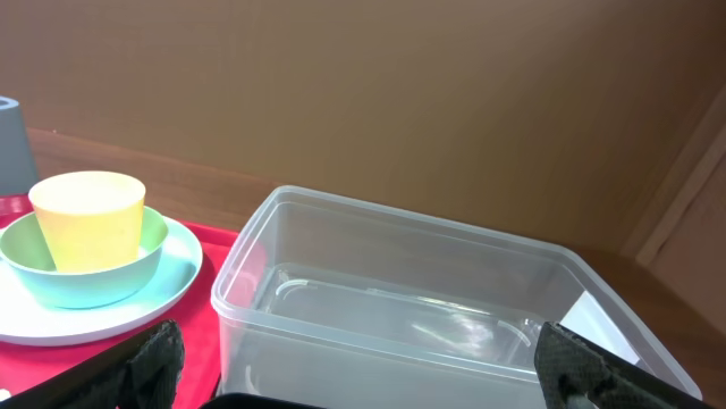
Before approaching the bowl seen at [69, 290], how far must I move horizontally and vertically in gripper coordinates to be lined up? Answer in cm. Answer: left: 21.9 / down: 10.2
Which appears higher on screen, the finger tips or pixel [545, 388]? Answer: The finger tips
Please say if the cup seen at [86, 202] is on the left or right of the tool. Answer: left
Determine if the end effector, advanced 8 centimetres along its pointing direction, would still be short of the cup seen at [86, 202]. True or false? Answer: True
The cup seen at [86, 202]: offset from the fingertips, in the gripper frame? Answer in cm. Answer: left: 21.0 / down: 4.5 / forward: 18.1
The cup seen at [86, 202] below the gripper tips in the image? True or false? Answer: False
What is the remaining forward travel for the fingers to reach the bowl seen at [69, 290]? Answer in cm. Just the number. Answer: 14.9
